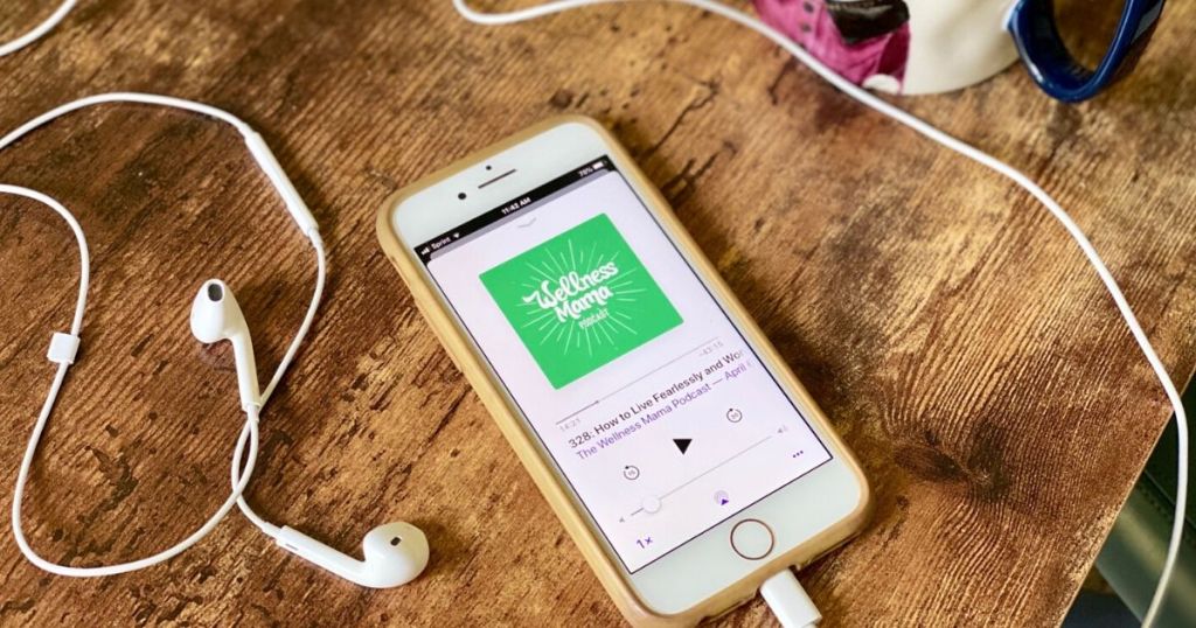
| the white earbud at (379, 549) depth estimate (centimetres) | 40.6 |
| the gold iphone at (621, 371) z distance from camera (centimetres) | 42.6 |
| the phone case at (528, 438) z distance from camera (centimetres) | 41.5 |
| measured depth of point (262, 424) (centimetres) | 43.0 |
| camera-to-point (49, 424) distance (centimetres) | 42.9 |
